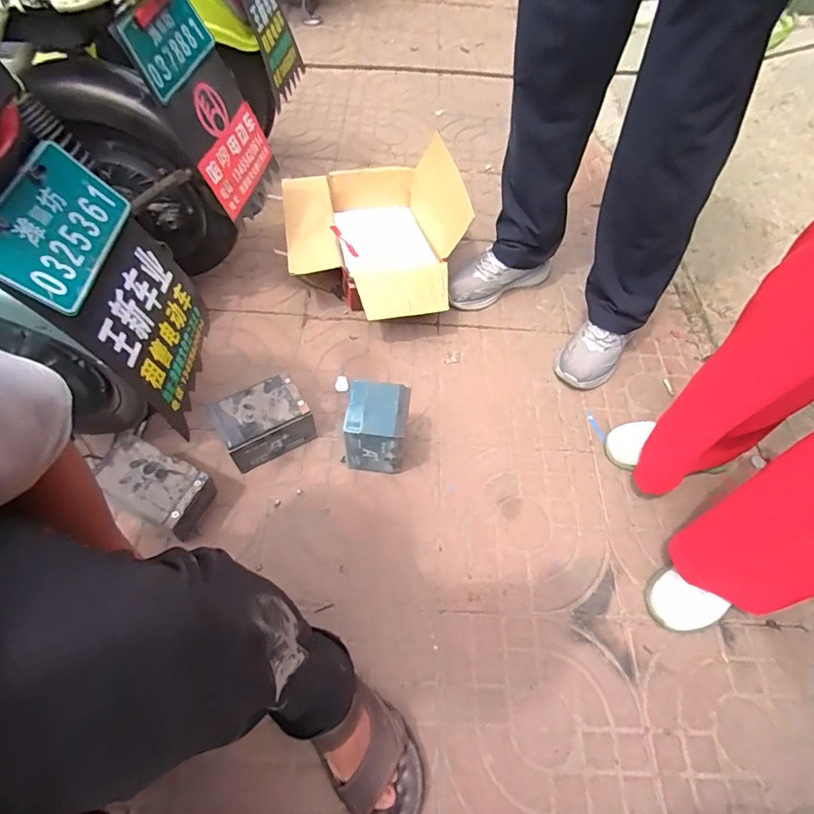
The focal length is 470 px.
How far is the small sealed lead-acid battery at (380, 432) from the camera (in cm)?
82.9
